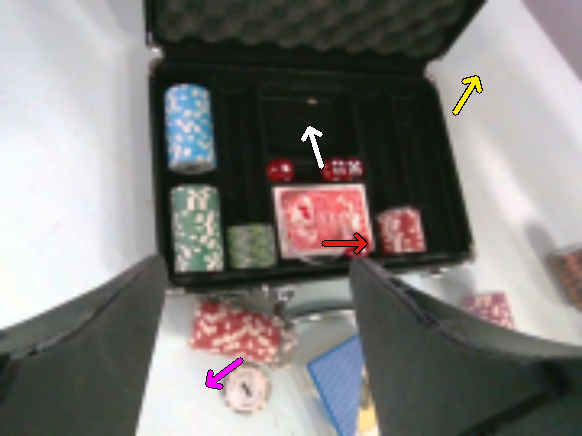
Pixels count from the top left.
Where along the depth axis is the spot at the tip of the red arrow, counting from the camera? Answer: 0.352 metres.
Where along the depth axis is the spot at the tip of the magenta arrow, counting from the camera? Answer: 0.317 metres.
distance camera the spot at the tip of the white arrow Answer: 0.395 metres.
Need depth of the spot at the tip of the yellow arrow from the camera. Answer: 0.500 metres.
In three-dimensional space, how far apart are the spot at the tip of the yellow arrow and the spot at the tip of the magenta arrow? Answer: 0.467 metres.
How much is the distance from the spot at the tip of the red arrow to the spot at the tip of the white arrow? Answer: 0.129 metres.
